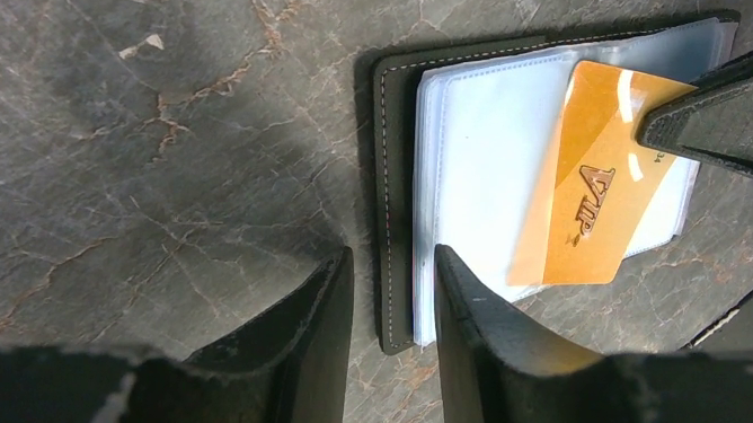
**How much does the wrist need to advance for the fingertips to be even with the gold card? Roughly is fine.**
~36 millimetres

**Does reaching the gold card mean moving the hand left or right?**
right

